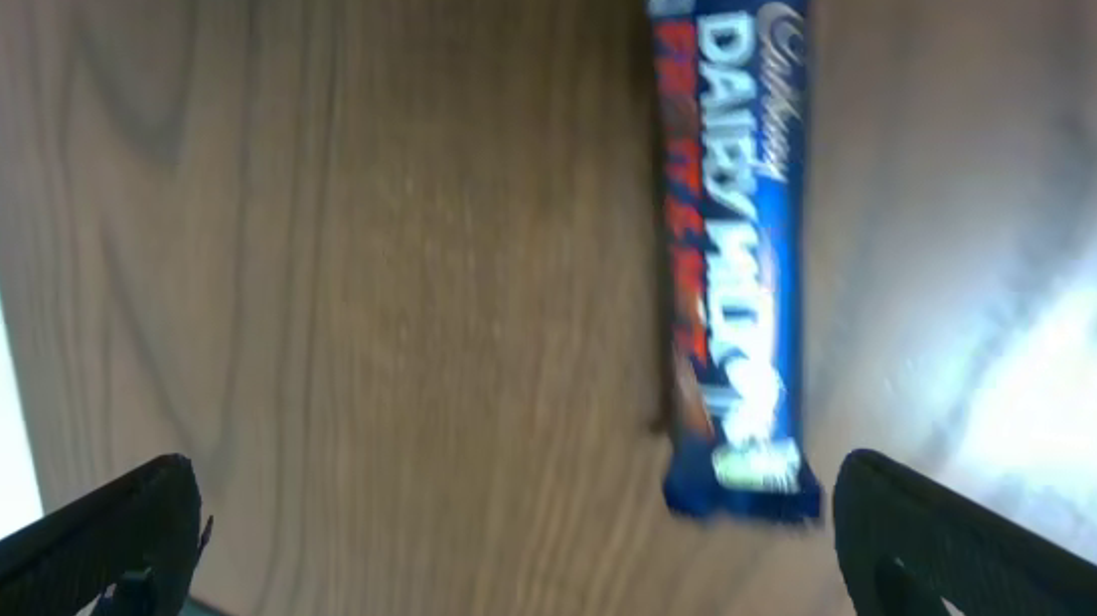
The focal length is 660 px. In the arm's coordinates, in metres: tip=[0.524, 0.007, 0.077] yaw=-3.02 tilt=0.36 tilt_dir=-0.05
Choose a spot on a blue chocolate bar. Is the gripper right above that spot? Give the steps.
Blue chocolate bar: pixel (735, 228)
Going straight down, the gripper lands at: (626, 286)
Error right in the picture ≈ 0.026 m
Error up in the picture ≈ 0.024 m
Picture right, in the arm's axes = (cos(yaw), sin(yaw)) = (cos(-3.02), sin(-3.02)) = (-0.993, -0.121)
Picture up, in the arm's axes = (-sin(yaw), cos(yaw)) = (0.121, -0.993)
Move = error right × picture right + error up × picture up = 0.026 × (-0.993, -0.121) + 0.024 × (0.121, -0.993) = (-0.023, -0.027) m
Target = tip + move = (0.524, 0.007) + (-0.023, -0.027) = (0.501, -0.020) m
Length of the move = √((-0.023)² + (-0.027)²) = 0.035 m
Lined up (within 0.02 m)? 0.035 ≥ 0.02, so no
